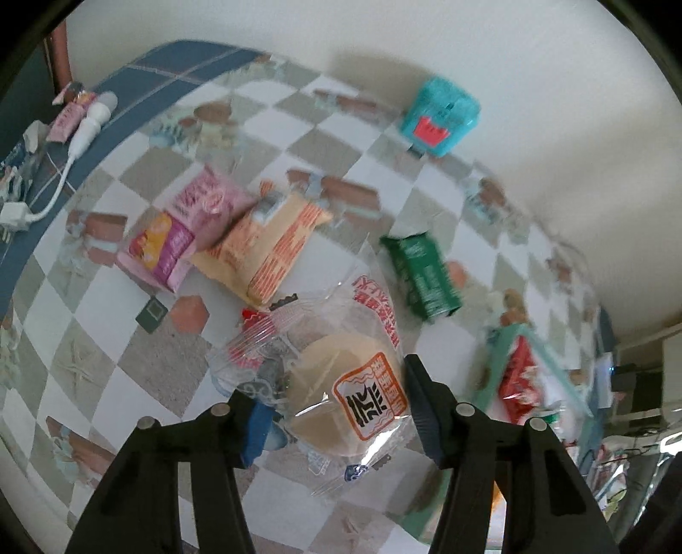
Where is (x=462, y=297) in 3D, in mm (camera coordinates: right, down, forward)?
(123, 4, 243)

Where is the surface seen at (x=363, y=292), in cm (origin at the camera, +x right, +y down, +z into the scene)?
(1.1, 0.0, 11.6)

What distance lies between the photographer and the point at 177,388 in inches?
5.94

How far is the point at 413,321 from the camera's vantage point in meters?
0.219

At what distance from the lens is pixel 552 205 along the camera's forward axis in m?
0.317

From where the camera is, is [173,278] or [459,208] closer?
[173,278]

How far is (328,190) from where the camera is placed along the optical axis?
234 mm

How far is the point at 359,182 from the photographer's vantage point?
0.248 m

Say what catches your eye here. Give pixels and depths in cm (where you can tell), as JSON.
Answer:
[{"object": "orange packet", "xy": [269, 252], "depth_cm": 16.2}, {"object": "clear wrapper", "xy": [341, 392]}, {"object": "small red packet", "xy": [252, 318]}, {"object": "pink packet", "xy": [183, 230], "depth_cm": 14.9}, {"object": "green packet", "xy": [420, 275], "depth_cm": 20.4}]

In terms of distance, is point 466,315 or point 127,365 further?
point 466,315

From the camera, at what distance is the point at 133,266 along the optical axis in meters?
0.147

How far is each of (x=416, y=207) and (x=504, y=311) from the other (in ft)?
0.511

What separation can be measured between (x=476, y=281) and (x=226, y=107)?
1.154 feet

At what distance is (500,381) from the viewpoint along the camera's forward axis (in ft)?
0.632

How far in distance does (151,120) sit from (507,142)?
481 millimetres

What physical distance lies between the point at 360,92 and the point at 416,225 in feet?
0.789

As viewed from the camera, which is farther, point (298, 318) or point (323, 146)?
point (323, 146)

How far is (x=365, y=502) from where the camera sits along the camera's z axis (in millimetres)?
161
